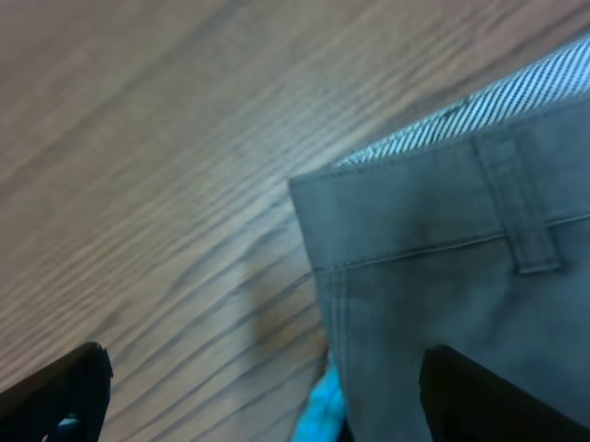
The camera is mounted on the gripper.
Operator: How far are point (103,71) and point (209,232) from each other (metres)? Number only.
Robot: 0.092
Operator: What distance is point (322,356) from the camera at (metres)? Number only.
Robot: 0.161
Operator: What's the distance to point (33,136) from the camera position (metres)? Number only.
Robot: 0.188
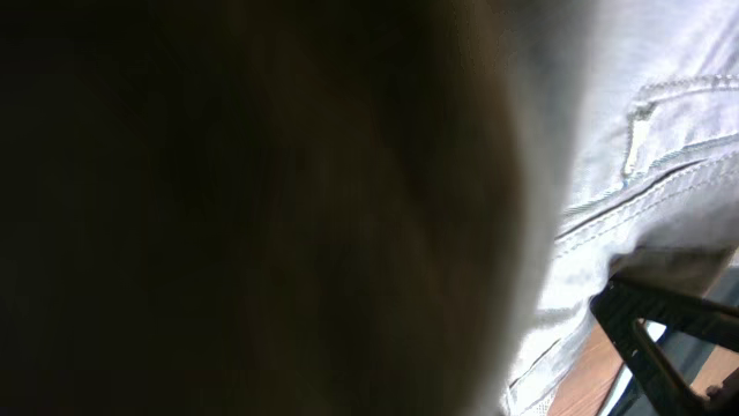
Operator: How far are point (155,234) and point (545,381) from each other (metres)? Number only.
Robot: 0.234
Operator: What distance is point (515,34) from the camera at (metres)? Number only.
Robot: 0.098
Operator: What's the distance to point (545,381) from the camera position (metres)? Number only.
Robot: 0.224
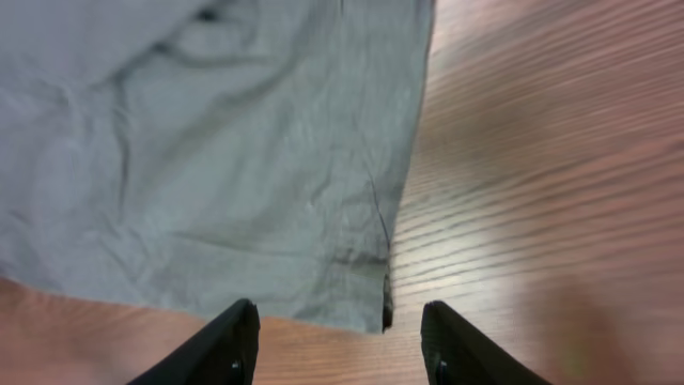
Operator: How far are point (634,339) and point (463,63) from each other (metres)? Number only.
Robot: 0.227
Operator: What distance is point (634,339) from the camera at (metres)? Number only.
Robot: 0.241
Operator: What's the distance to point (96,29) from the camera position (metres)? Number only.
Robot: 0.272
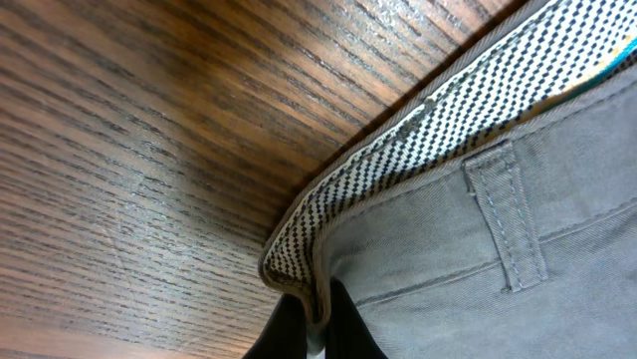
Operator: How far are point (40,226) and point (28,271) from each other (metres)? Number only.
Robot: 0.016
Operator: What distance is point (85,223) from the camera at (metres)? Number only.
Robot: 0.076
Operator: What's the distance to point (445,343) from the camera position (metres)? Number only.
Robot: 0.118
